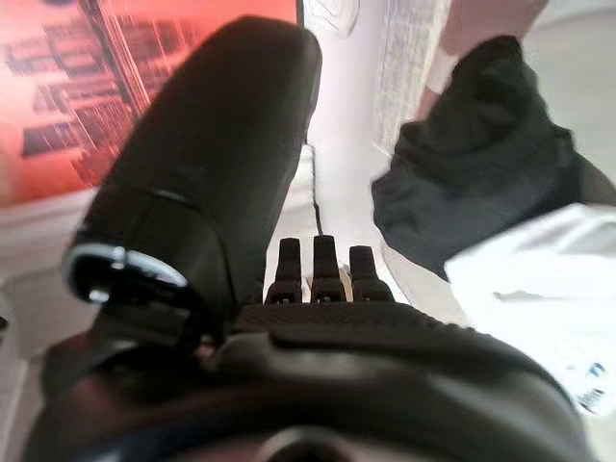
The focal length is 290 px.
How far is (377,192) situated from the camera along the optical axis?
436 mm

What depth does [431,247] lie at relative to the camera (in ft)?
1.256

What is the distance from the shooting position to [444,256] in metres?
0.379
